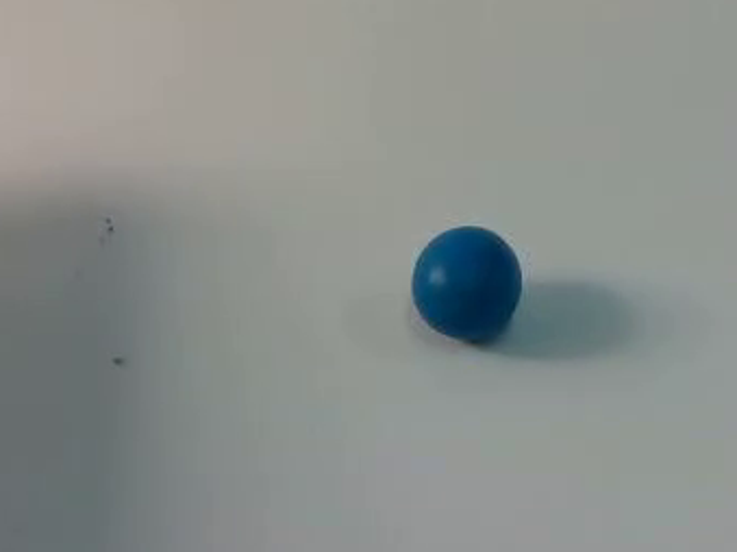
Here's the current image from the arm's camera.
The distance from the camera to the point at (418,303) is 51.9 centimetres.
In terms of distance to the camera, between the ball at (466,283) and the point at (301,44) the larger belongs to the point at (301,44).
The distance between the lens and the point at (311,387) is 51.6 centimetres.
